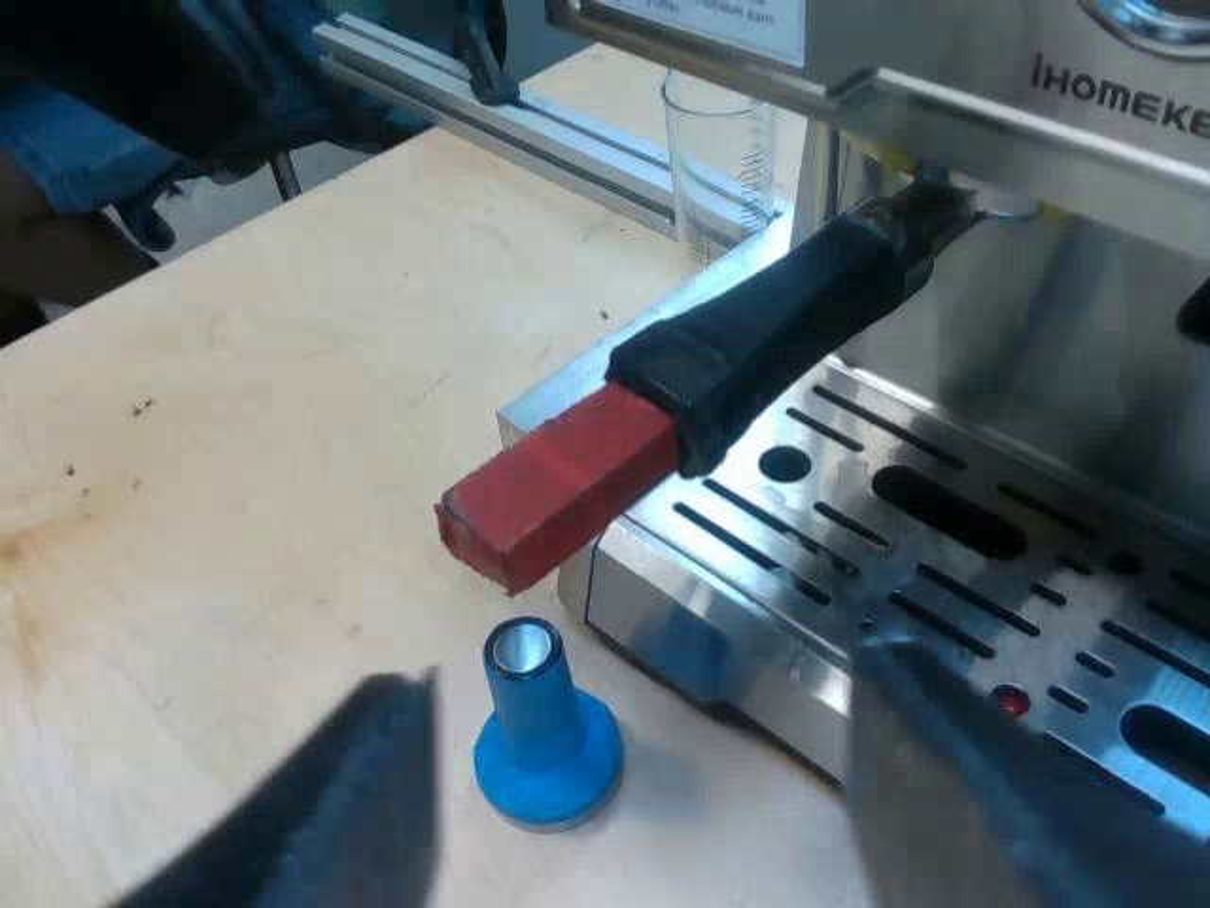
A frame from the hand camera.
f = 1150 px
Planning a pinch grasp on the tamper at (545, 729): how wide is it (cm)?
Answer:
5 cm
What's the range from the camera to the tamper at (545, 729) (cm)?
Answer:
36 cm
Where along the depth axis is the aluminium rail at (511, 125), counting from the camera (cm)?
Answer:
68 cm
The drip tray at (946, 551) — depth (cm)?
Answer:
38 cm
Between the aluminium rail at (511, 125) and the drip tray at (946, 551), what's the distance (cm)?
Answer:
41 cm
